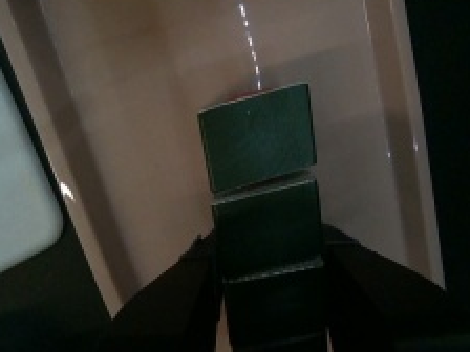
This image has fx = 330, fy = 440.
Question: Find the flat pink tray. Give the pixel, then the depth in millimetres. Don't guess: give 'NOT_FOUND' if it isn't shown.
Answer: column 171, row 61, 139 mm

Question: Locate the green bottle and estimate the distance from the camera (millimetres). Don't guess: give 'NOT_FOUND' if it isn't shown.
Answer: NOT_FOUND

